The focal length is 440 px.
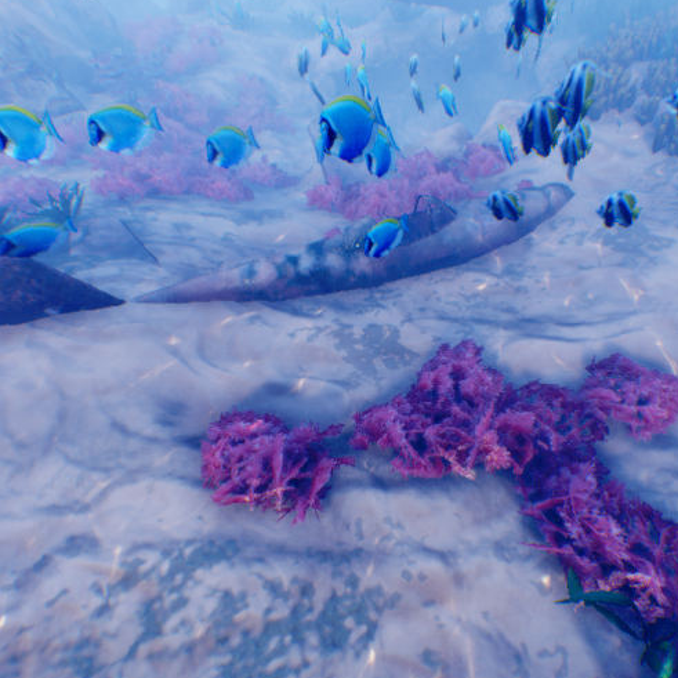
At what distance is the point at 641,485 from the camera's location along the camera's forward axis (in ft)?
15.3

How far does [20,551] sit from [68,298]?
3.22 metres

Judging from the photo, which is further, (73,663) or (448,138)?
(448,138)

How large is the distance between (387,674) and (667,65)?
45.0ft

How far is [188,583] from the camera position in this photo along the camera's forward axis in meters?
4.23

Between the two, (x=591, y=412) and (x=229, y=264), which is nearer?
(x=591, y=412)

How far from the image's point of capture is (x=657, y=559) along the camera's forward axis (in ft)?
13.0

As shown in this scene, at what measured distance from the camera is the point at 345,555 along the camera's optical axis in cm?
443

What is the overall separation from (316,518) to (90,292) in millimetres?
4374

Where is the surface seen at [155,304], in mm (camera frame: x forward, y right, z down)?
(6845, -2677, -479)

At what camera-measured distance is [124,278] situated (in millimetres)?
7240

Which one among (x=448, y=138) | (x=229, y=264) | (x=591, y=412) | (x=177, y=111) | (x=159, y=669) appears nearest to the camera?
(x=159, y=669)

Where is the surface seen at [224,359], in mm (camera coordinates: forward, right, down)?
(6177, -1532, 308)

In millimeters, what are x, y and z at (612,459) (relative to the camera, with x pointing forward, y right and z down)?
(4974, 3303, 1454)

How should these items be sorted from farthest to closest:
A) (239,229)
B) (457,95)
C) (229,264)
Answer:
(457,95) → (239,229) → (229,264)

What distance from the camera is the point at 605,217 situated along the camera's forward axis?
4.59 meters

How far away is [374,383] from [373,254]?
103 inches

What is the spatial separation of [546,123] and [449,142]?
7727 millimetres

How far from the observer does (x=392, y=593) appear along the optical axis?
419 centimetres

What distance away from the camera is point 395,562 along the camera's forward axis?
437cm

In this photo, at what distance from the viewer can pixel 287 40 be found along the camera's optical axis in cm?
2229

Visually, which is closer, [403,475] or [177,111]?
[403,475]

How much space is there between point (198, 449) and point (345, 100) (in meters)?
3.90
